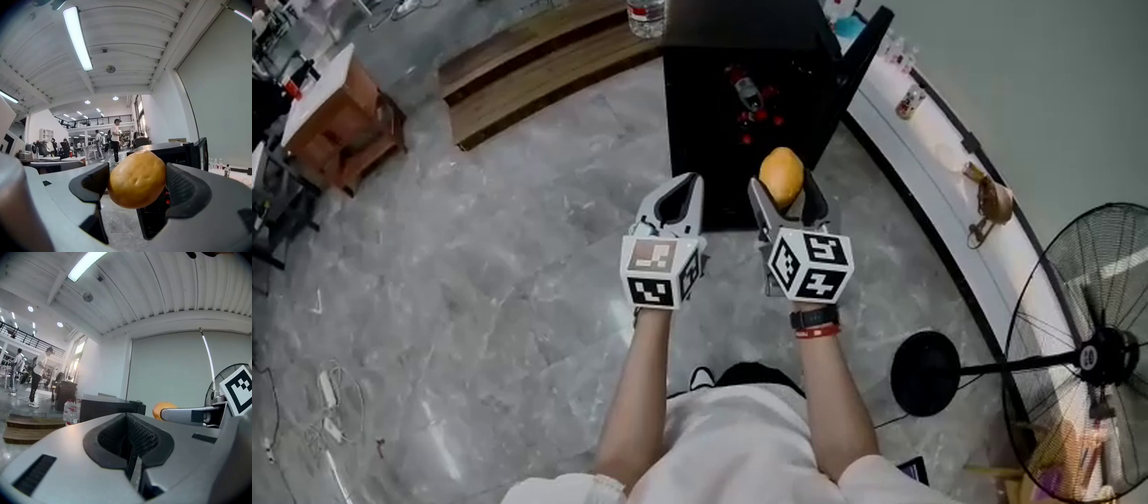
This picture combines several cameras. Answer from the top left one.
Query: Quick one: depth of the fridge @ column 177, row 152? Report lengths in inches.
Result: About 13.2 in.
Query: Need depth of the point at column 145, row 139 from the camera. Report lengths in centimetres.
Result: The depth is 254.5 cm.
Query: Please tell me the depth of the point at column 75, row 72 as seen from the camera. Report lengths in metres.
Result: Its depth is about 1.637 m.
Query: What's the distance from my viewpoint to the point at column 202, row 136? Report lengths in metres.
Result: 0.943 m from the camera.
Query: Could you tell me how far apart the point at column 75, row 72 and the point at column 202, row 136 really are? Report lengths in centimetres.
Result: About 331.6 cm apart.
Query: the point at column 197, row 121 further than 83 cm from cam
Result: Yes
